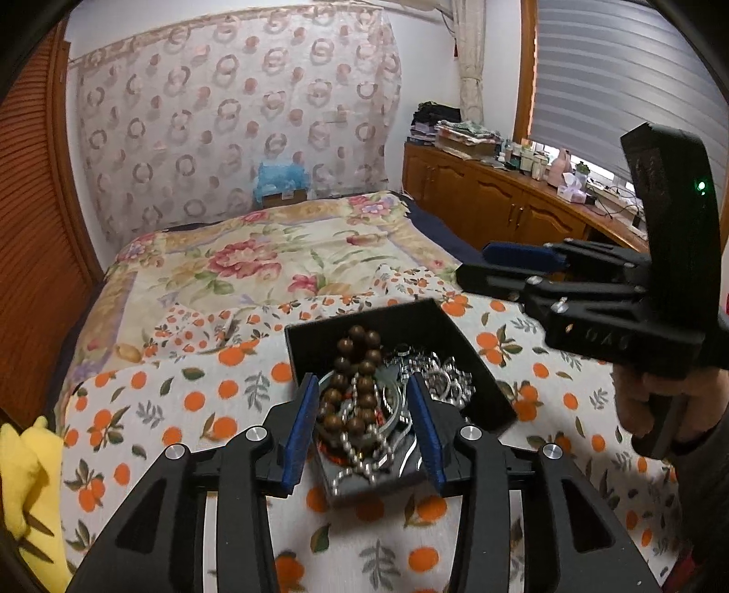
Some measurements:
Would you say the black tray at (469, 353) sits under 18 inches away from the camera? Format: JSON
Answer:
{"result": true}
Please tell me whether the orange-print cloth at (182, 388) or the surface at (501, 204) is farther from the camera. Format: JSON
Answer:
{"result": "surface at (501, 204)"}
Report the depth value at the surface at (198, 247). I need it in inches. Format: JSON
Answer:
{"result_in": 39.2}
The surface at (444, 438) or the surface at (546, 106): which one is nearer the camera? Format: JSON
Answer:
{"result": "surface at (444, 438)"}
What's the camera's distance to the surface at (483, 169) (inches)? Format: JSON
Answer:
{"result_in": 53.2}
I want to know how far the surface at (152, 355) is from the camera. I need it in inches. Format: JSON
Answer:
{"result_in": 21.2}
